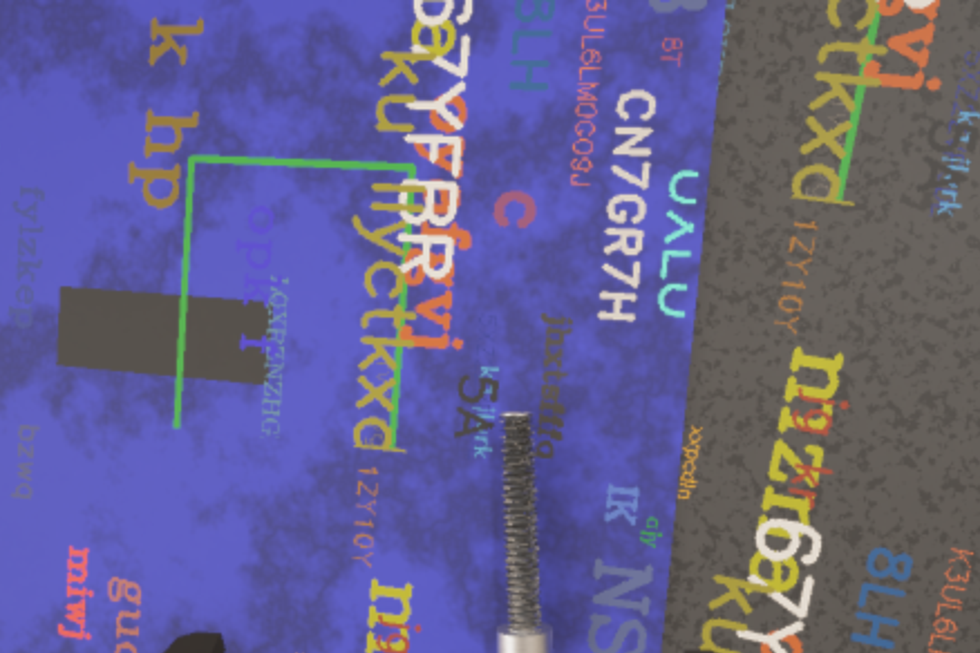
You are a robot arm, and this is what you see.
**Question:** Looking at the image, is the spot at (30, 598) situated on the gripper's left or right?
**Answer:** left

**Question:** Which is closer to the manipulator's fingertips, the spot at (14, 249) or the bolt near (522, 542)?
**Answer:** bolt near (522, 542)

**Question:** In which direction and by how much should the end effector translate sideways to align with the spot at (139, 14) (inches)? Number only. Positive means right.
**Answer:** -4.3

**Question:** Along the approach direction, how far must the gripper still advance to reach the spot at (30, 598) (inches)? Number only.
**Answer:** 4.1

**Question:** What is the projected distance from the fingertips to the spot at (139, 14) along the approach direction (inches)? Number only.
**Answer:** 7.5

